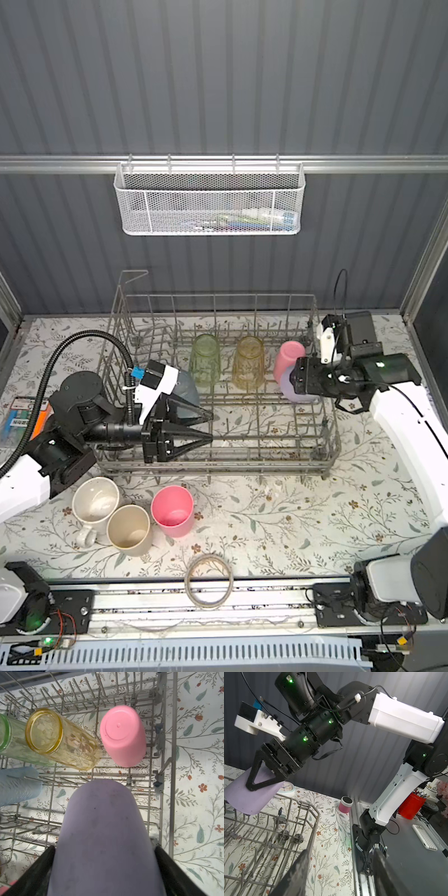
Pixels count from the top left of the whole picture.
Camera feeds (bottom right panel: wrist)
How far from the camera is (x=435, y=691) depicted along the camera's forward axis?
52.0cm

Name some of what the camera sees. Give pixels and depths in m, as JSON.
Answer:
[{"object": "lilac cup", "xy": [252, 796], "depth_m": 0.249}]

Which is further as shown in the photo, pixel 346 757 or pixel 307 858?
pixel 346 757

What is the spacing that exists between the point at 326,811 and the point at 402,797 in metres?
0.350

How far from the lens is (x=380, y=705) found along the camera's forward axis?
9.55 inches

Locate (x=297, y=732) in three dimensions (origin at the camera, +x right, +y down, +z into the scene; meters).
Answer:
(-0.074, -0.094, 0.246)

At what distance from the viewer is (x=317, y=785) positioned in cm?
74.2

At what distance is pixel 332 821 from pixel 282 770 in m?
0.389

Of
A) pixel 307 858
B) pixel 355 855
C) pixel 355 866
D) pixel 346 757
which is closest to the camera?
pixel 307 858

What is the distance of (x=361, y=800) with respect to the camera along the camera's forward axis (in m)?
0.783

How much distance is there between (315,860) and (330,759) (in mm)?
438

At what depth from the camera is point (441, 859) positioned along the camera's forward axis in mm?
577

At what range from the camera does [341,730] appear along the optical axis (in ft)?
0.873

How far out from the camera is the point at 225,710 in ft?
1.926

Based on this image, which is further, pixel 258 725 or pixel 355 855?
pixel 355 855

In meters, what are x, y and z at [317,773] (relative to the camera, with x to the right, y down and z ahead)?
(-0.104, -0.056, 0.707)

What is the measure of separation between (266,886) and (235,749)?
639mm

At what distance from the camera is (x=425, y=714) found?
0.880 feet
